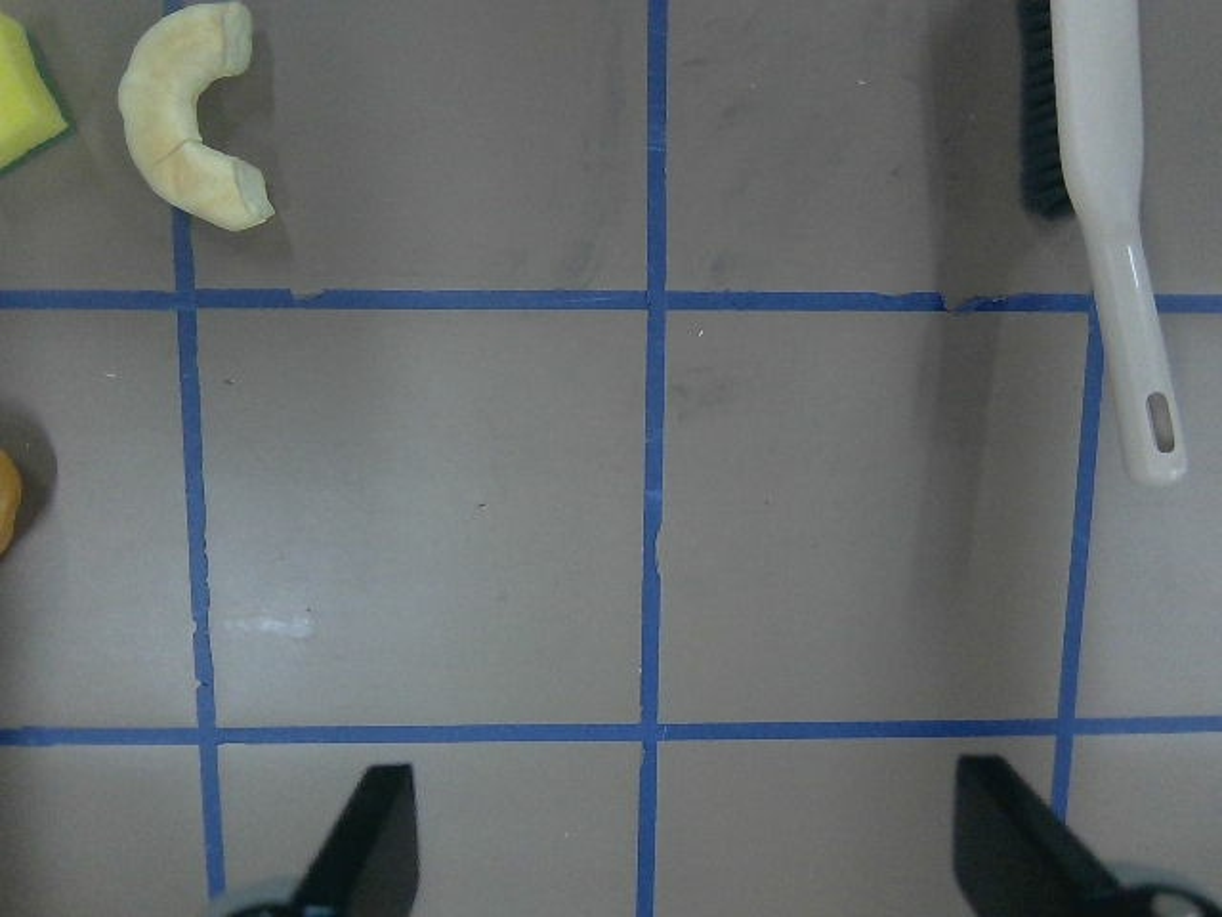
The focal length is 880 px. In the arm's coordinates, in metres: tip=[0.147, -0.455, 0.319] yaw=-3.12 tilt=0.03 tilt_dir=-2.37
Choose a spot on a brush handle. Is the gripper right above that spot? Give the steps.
Brush handle: at (1096, 39)
Spot straight below the gripper: (625, 523)
Gap right in the image ≈ 0.222 m
Gap up in the image ≈ 0.231 m
Image right, in the arm's axes = (cos(yaw), sin(yaw)) = (cos(-3.12), sin(-3.12)) = (-1.000, -0.022)
Image up, in the arm's axes = (-sin(yaw), cos(yaw)) = (0.022, -1.000)
Move = gap right × image right + gap up × image up = 0.222 × (-1.000, -0.022) + 0.231 × (0.022, -1.000) = (-0.217, -0.236) m
New position = tip + move = (0.147, -0.455) + (-0.217, -0.236) = (-0.070, -0.691) m
Length of the move = √((-0.217)² + (-0.236)²) = 0.321 m
Lined up (within 0.02 m)? 0.321 ≥ 0.02, so no
